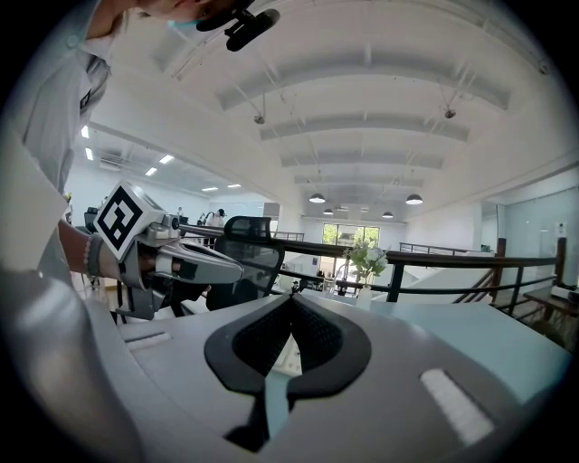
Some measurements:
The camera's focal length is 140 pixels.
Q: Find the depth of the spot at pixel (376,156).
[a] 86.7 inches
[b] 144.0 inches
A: b
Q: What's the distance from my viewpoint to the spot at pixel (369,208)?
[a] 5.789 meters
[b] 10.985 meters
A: a
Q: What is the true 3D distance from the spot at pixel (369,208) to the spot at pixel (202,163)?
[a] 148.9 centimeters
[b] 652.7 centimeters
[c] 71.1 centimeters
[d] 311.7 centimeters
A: b
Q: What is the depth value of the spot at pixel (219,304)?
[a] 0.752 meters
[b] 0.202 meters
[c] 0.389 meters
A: a
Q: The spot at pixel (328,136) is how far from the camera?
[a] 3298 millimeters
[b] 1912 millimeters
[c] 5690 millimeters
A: a
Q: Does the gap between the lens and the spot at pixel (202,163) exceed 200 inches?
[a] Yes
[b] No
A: b
